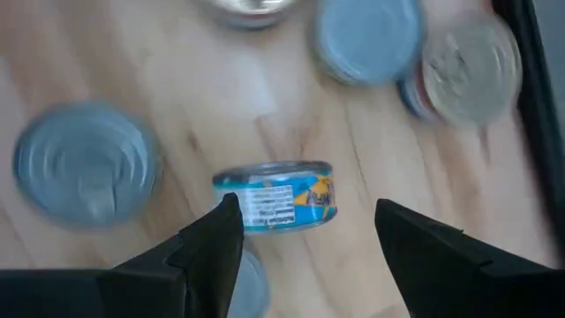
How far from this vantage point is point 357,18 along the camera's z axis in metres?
0.213

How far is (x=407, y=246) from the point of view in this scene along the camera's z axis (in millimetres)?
86

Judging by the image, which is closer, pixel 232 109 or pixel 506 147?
pixel 232 109

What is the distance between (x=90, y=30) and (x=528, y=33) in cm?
36.8

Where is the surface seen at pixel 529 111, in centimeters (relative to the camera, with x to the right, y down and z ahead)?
(23.5, -4.8, 27.8)

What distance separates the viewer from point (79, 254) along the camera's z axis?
224 mm

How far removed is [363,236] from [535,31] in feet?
0.789

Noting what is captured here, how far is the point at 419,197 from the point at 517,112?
0.129 meters

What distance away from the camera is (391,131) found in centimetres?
25.9

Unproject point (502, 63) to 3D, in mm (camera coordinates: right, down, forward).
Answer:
(168, -76, 224)

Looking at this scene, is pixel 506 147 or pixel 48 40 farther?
pixel 506 147

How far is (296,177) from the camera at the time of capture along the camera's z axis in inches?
6.19

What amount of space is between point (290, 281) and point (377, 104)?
174 millimetres

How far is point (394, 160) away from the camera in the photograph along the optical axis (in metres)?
0.262

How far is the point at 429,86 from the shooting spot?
0.720 ft

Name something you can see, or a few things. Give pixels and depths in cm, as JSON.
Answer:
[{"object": "blue-labelled tin", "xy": [275, 209], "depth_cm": 15.5}]

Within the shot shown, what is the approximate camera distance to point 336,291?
264mm
